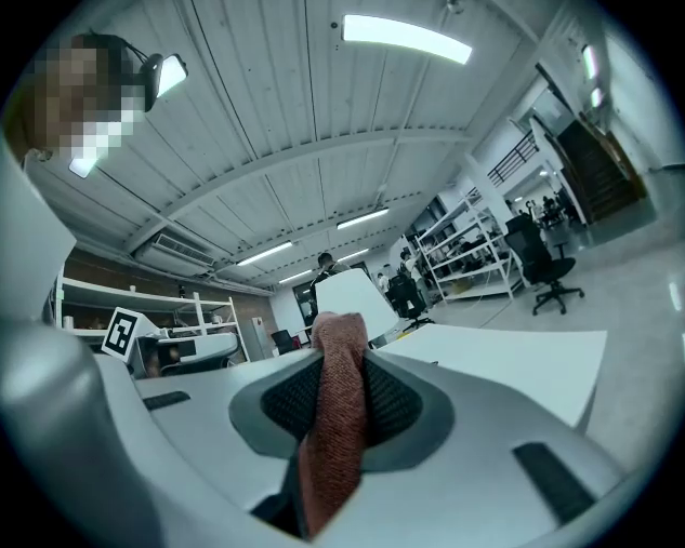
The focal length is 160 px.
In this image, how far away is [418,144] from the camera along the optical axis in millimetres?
2110

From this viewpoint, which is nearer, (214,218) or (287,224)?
(214,218)

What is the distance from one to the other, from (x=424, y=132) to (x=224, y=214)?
10.750 feet

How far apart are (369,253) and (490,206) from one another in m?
3.828

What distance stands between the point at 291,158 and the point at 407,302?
9.306 ft

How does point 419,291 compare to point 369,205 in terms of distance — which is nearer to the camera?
point 419,291

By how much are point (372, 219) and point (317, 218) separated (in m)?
1.663

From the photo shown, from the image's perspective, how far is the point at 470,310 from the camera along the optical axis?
2491 mm

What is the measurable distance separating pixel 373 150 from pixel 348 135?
0.578m

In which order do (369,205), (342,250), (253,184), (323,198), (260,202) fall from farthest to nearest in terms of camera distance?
(342,250)
(369,205)
(323,198)
(260,202)
(253,184)

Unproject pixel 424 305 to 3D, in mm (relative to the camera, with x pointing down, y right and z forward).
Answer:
(577, 1499, 2772)

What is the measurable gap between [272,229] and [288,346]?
9.598 feet

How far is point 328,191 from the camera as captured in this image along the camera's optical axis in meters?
2.683

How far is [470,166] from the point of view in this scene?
2.173 metres

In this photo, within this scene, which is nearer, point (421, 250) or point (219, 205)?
point (219, 205)

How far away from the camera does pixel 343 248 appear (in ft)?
17.207

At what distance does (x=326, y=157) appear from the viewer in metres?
1.948

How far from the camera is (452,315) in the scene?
2773 mm

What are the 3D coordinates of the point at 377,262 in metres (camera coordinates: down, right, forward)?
(-0.415, 1.208, 5.607)

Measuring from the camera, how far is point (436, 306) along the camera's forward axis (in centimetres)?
388.4

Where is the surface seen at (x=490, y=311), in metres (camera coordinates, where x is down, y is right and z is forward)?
(0.603, 2.314, 2.004)

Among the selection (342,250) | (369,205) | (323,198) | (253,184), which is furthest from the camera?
(342,250)

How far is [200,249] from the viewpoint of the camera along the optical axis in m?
2.575
